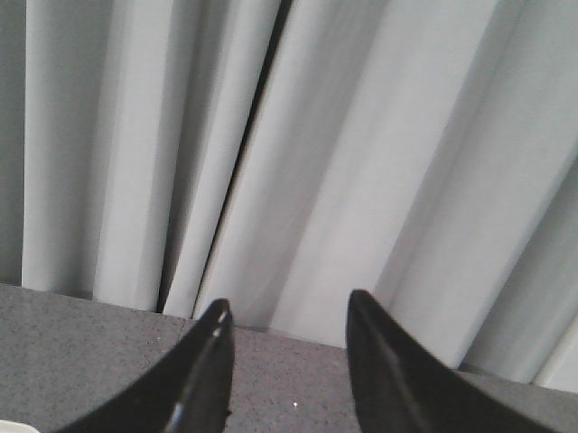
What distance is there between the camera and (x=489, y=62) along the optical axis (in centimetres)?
49.6

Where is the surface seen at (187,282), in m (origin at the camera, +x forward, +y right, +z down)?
(0.612, -0.136, 0.106)

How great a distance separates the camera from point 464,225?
59.4 cm

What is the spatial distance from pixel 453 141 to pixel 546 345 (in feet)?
1.171

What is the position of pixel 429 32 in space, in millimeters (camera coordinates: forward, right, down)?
(479, 153, -185)

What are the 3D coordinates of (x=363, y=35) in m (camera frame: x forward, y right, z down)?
(0.498, 0.086, -0.190)

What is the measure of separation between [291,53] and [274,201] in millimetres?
185

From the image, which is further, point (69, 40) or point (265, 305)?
point (265, 305)

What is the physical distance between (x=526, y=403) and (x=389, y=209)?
1.213ft

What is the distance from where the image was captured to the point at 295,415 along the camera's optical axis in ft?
1.771

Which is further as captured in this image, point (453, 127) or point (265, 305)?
point (265, 305)

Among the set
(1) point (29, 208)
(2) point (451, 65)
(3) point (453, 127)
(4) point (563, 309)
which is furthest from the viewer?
(4) point (563, 309)

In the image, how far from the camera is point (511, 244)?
577 mm

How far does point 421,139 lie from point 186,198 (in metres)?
0.300

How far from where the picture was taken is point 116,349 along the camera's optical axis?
56.1cm

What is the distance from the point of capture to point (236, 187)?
55.6cm

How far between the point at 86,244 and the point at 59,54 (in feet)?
0.873

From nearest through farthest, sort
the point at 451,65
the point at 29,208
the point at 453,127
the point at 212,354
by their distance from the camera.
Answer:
1. the point at 212,354
2. the point at 451,65
3. the point at 453,127
4. the point at 29,208

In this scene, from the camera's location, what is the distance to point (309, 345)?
652mm

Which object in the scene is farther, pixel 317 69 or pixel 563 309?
pixel 563 309

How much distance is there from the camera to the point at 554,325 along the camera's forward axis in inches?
25.16

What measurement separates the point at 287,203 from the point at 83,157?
26.7 cm

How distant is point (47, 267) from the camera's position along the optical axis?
613mm
